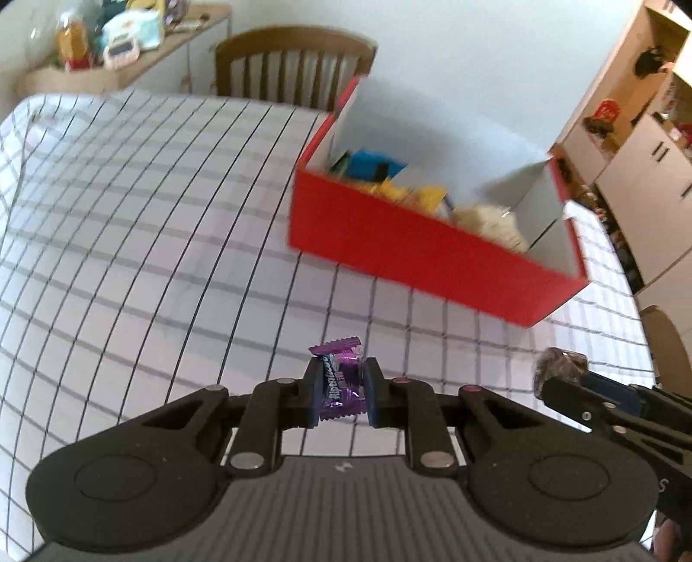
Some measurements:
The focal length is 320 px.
> What is the depth value of the point at x=109, y=238?
[1] 48 centimeters [2] 28 centimeters [3] 84 centimeters [4] 144 centimeters
2
> What is the depth value of the point at x=253, y=428?
[1] 14 centimeters [2] 29 centimeters [3] 7 centimeters
3
> How far apart are the point at x=169, y=425 and the point at x=463, y=277 in real space, point to point?
[1] 26 centimeters [2] 42 centimeters
1
> Along the viewing direction, how far away is the point at x=169, y=425?
[1] 13 centimeters [2] 7 centimeters
2
> What distance is the point at x=347, y=325 from the camera at?
[1] 29 centimeters [2] 12 centimeters [3] 8 centimeters [4] 19 centimeters
1
> Estimate the distance between the camera and the point at x=222, y=324.
[1] 49 centimeters [2] 26 centimeters
2
> Along the viewing direction, how far away is the point at x=205, y=68?
[1] 232 centimeters [2] 106 centimeters [3] 157 centimeters [4] 71 centimeters
4
> What distance is the point at x=463, y=277 from the camera at?
[1] 28 centimeters [2] 13 centimeters
1
